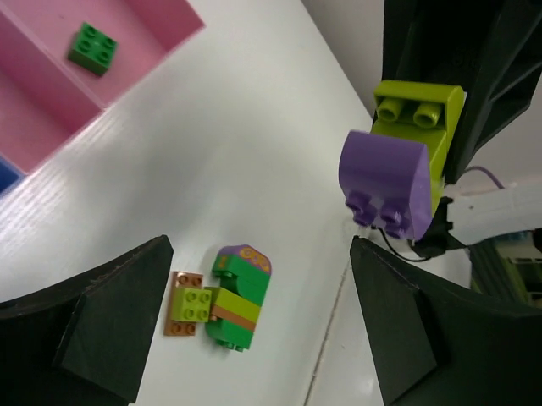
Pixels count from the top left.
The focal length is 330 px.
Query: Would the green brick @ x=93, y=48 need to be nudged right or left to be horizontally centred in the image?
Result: right
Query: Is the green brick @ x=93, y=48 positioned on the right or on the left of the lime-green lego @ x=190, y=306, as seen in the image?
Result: left
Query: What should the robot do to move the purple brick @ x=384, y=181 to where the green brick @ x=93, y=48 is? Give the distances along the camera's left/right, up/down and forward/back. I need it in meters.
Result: 0.207 meters left / 0.132 meters up / 0.171 meters forward
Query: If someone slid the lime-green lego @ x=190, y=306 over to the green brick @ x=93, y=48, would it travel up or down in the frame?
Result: up
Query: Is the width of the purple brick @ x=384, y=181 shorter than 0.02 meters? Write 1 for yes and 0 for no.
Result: 0
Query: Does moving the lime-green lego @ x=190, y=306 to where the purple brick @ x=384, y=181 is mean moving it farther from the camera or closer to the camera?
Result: closer
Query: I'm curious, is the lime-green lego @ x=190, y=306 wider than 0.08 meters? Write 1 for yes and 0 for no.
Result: 0
